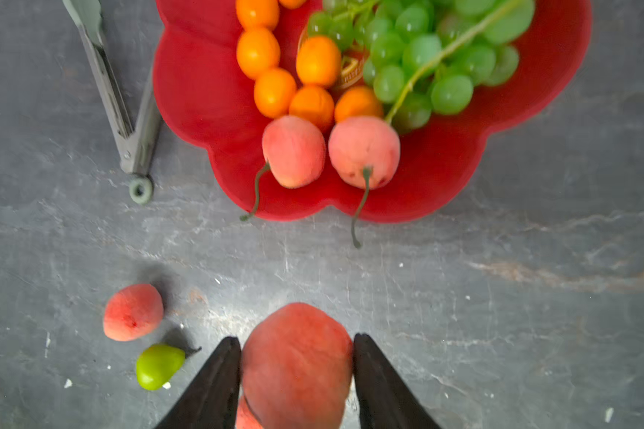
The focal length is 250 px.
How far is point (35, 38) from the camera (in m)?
0.274
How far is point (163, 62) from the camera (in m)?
0.175
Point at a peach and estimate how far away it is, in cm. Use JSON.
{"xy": [297, 353], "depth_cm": 8.3}
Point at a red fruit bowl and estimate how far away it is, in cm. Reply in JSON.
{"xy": [203, 88], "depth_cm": 18.7}
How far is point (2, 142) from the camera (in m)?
0.283
